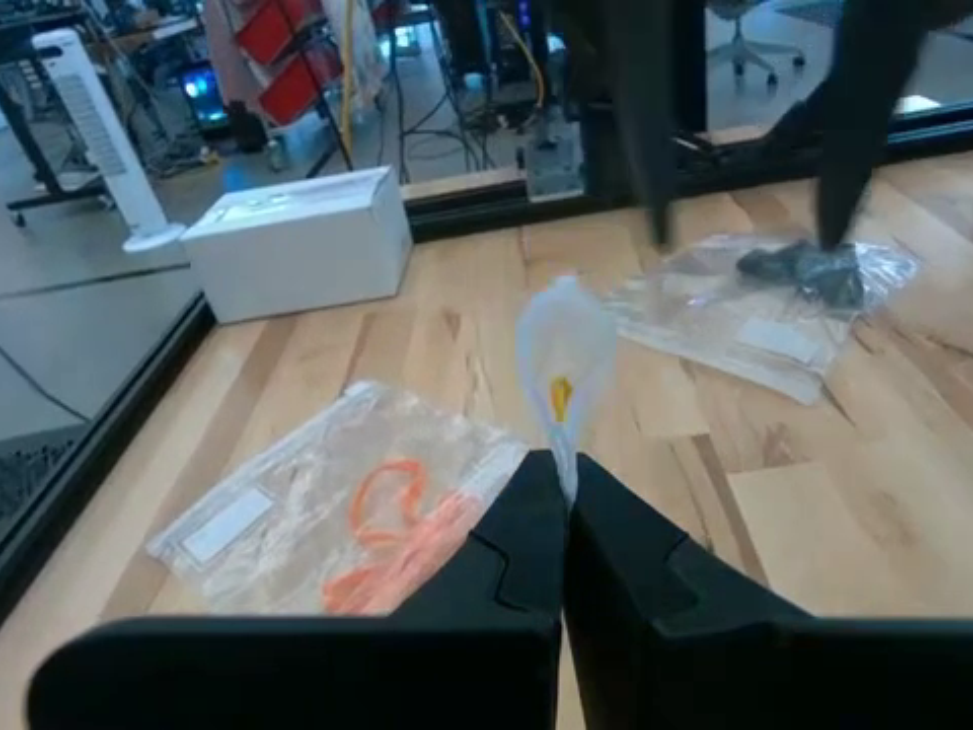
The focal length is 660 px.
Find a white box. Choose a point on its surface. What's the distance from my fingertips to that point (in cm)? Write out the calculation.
Where the fingertips would meet: at (565, 486), depth: about 11.0 cm
White box: at (298, 246), depth: about 50.8 cm
Forward = object depth - fingertip depth = 50.8 - 11.0 = 39.8 cm
Right of the fingertips: about -16.9 cm
Down from the fingertips: about -11.6 cm
Total distance = sqrt(forward^2 + right^2 + down^2) = sqrt(39.8^2 + (-16.9)^2 + (-11.6)^2) = 44.8 cm
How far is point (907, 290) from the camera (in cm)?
41.3
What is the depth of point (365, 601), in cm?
29.2
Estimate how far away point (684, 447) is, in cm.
33.5
